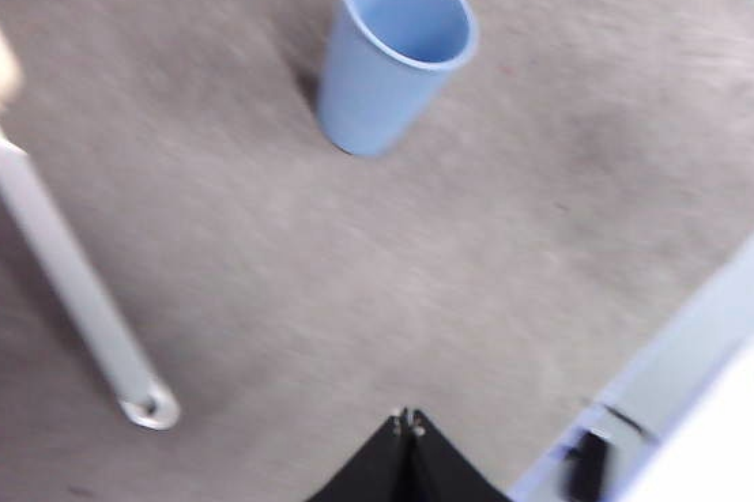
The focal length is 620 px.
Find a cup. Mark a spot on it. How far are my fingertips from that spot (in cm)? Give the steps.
Where the fingertips would meet: at (407, 431), depth ≈ 13.3 cm
Cup: at (402, 33), depth ≈ 41.8 cm
Ahead = object depth - fingertip depth = 41.8 - 13.3 = 28.5 cm
Right of the fingertips ≈ -0.4 cm
Down from the fingertips ≈ -21.2 cm
Straight-line distance = √(ahead² + right² + down²) = √(28.5² + (-0.4)² + (-21.2)²) = 35.5 cm
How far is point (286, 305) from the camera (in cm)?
38.1
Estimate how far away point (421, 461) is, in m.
0.106
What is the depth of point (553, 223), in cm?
49.5
